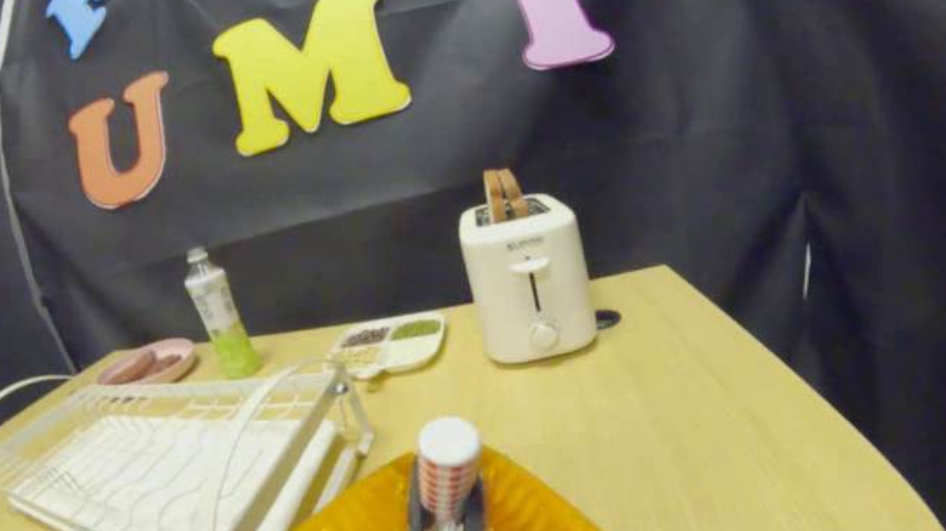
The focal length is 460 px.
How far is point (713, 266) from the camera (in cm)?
74.7
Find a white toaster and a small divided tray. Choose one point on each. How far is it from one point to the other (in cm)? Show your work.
White toaster: pixel (523, 254), depth ≈ 42.7 cm
Small divided tray: pixel (388, 344), depth ≈ 58.3 cm
Offset across the image ≈ 19.7 cm
Depth offset = 58.3 - 42.7 = 15.6 cm
Total distance = √(offset across the image² + depth offset²) = √(19.7² + 15.6²) = 25.1 cm
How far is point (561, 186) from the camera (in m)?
0.746
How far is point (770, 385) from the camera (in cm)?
29.0
